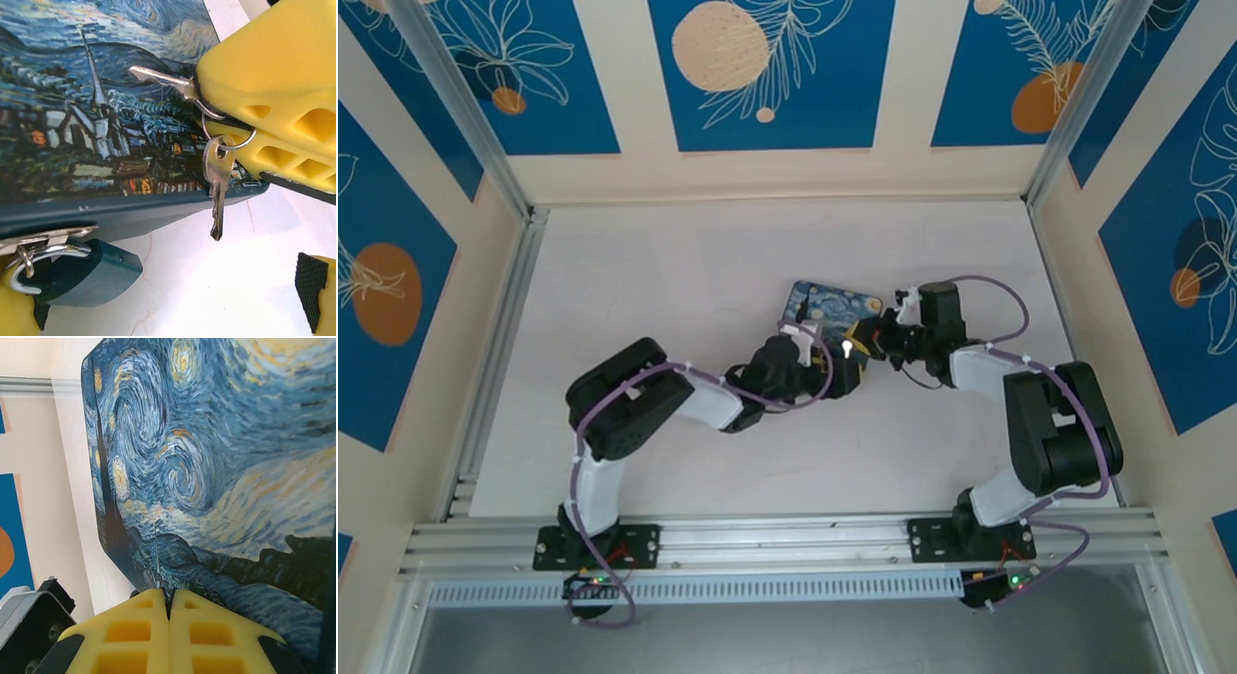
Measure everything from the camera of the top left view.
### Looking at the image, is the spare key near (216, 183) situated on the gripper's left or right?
right

